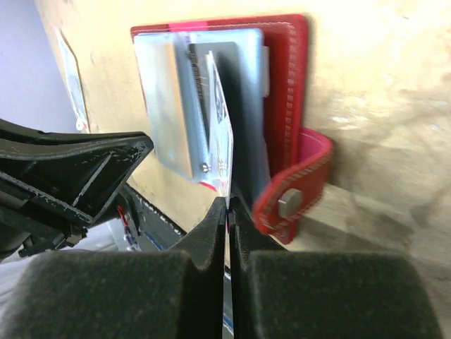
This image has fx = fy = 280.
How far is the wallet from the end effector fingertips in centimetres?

5.2 cm

